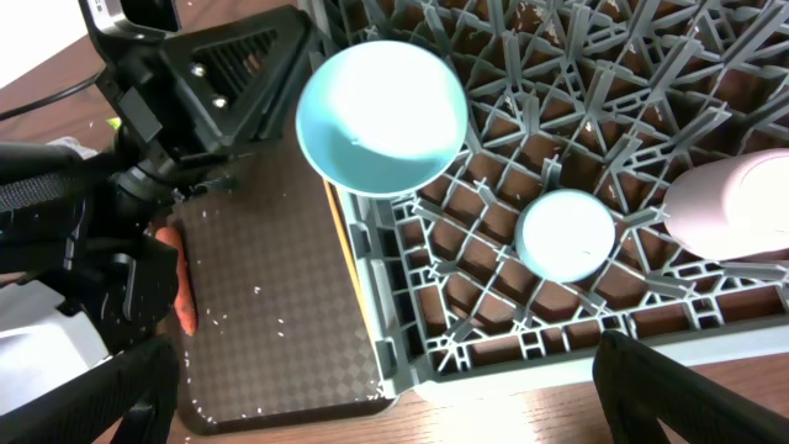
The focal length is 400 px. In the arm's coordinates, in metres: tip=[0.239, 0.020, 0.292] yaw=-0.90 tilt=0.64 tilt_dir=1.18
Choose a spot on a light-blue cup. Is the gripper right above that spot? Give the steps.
Light-blue cup: at (382, 112)
Where the gripper would land: (498, 295)
Error right in the image: about -0.076 m
Error up in the image: about 0.144 m
Image right, in the arm's axes = (cos(yaw), sin(yaw)) = (cos(-0.90), sin(-0.90)) = (0.622, -0.783)
Image up, in the arm's axes = (-sin(yaw), cos(yaw)) = (0.783, 0.622)
Move = error right * image right + error up * image up = -0.076 * (0.622, -0.783) + 0.144 * (0.783, 0.622) = (0.065, 0.149) m
Target = tip + move = (0.239, 0.020) + (0.065, 0.149) = (0.304, 0.169) m
Length of the move = sqrt(0.065^2 + 0.149^2) = 0.163 m
Lined up (within 0.02 m)? 0.163 >= 0.02, so no
